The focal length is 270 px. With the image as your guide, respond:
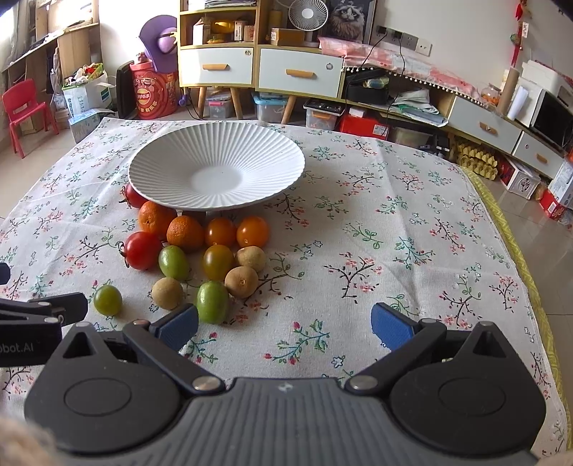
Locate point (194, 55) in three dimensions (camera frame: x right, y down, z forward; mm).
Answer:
(-417, -871, 958)

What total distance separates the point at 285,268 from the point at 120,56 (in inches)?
73.35

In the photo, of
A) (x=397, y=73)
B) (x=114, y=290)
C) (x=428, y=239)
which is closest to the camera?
(x=114, y=290)

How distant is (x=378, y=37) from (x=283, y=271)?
4.508ft

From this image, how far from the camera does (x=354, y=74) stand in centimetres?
95.3

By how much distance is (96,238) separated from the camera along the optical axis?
251mm

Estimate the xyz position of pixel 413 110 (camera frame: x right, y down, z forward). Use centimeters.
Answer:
(58.4, -60.3, 99.7)

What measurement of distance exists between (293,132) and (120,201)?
0.981ft

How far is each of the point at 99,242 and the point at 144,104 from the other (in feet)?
4.34

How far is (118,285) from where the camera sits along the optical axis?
21.7cm

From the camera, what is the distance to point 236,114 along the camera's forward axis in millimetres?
1210

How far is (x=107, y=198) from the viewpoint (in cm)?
29.4

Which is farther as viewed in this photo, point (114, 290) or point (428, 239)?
point (428, 239)

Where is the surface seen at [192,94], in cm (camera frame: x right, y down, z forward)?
(-48.0, -78.0, 118.6)

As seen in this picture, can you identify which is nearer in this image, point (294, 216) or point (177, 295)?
point (177, 295)

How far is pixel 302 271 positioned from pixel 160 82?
4.623 feet

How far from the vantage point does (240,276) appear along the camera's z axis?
210mm

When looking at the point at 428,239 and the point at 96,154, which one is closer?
the point at 428,239

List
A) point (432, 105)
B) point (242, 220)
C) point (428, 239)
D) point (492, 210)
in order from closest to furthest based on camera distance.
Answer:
point (242, 220)
point (428, 239)
point (492, 210)
point (432, 105)

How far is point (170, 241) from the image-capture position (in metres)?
0.23

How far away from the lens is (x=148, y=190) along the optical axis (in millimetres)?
248

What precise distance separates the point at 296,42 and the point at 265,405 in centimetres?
126.0

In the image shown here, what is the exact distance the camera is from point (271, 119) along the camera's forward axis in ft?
4.01
